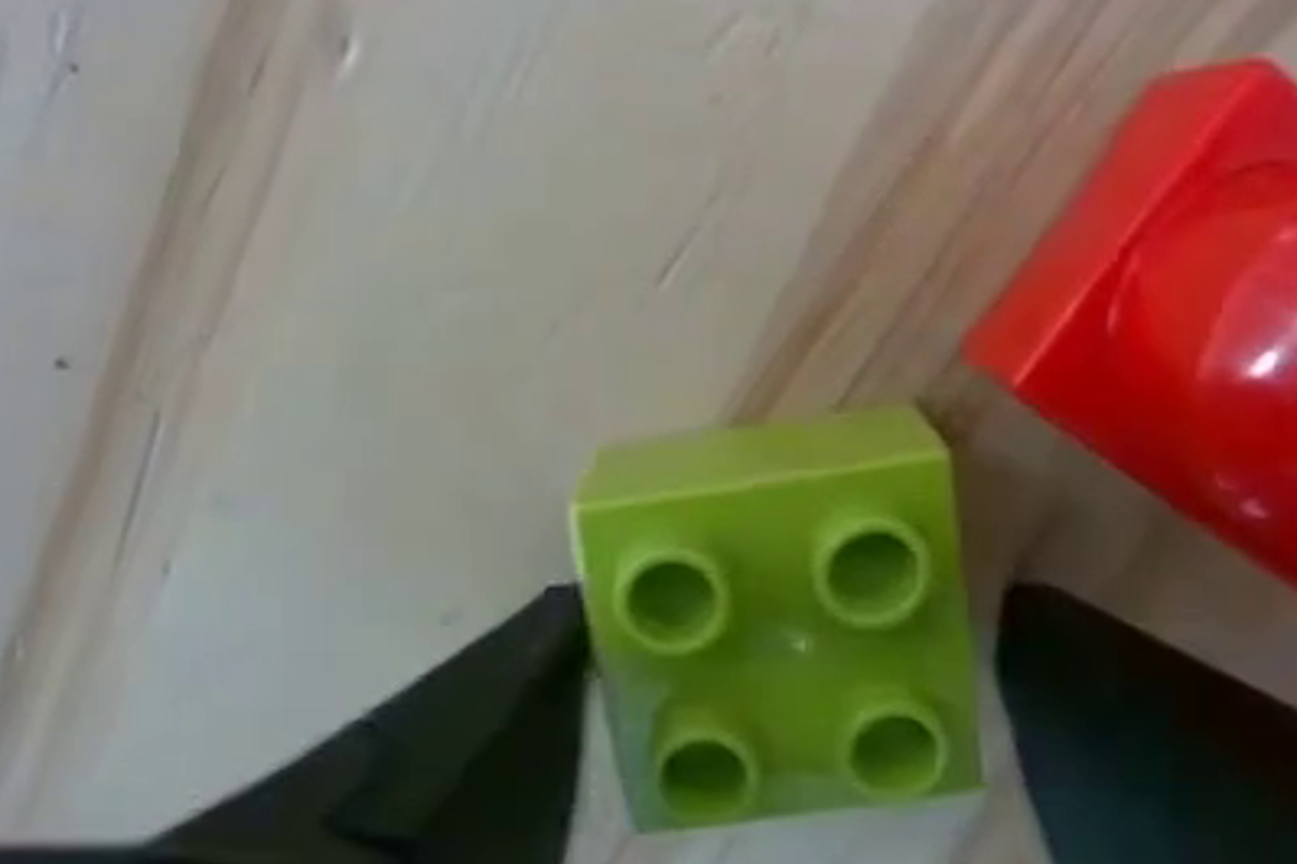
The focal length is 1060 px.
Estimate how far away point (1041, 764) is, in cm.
9.6
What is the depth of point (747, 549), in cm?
8.6
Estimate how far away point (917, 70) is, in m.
0.093
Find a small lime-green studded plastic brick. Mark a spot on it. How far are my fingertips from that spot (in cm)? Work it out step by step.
Where the fingertips would meet: pixel (807, 624), depth ≈ 11.0 cm
Small lime-green studded plastic brick: pixel (760, 533), depth ≈ 8.5 cm
Forward = object depth − fingertip depth = 8.5 − 11.0 = -2.5 cm
Right of the fingertips ≈ -0.6 cm
Down from the fingertips ≈ -1.2 cm
Distance = √(forward² + right² + down²) = √((-2.5)² + (-0.6)² + (-1.2)²) = 2.8 cm
